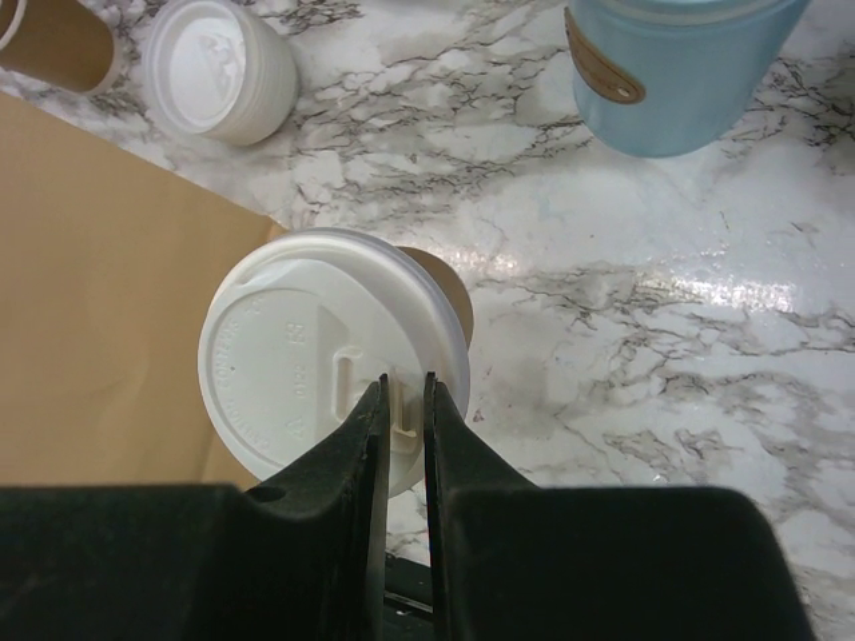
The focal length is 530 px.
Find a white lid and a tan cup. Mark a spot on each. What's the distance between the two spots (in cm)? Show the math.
White lid: pixel (325, 310), depth ~ 14.6 cm
Tan cup: pixel (55, 40), depth ~ 39.3 cm
Gap across the image ~ 33.0 cm
Depth gap = 39.3 - 14.6 = 24.7 cm
Straight-line distance = sqrt(gap across the image**2 + depth gap**2) = sqrt(33.0**2 + 24.7**2) = 41.2 cm
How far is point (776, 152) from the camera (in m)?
0.299
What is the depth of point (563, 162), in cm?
33.6
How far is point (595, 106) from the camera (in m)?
0.287
